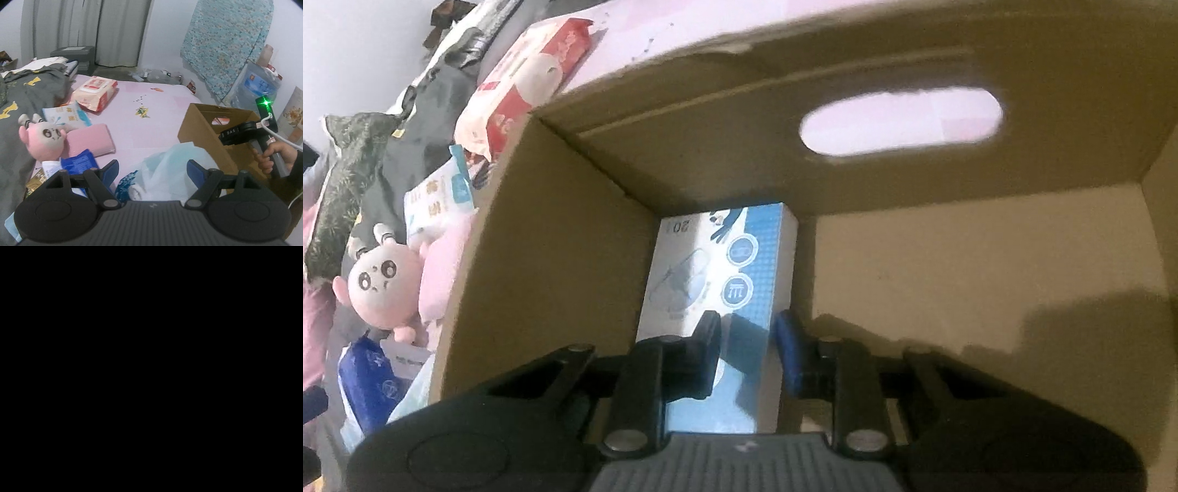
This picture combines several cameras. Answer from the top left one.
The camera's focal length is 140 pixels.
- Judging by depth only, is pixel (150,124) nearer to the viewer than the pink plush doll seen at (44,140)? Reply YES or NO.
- NO
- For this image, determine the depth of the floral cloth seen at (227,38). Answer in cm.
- Approximately 101.2 cm.
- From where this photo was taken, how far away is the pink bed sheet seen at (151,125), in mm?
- It's 430 mm away.
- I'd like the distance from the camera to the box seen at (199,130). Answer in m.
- The box seen at (199,130) sits about 0.307 m away.
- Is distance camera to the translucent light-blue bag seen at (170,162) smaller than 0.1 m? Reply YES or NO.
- NO
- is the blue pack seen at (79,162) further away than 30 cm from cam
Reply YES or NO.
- NO
